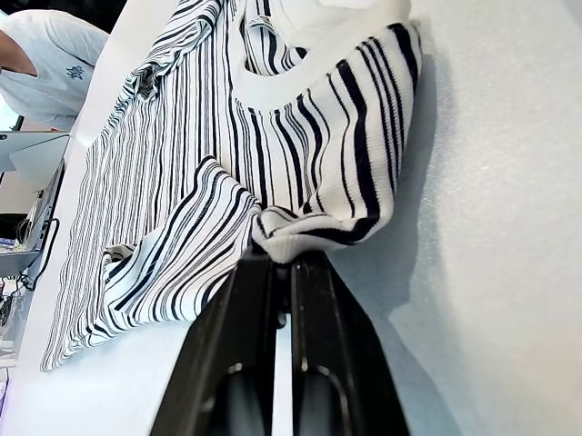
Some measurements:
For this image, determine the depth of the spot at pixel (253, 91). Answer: 15.9 cm, roughly.
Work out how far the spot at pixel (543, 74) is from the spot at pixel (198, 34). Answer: My estimate is 27.1 cm.
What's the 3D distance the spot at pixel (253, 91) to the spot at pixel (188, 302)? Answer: Best guess: 12.3 cm.
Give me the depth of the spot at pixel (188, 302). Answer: The spot at pixel (188, 302) sits about 14.3 cm away.
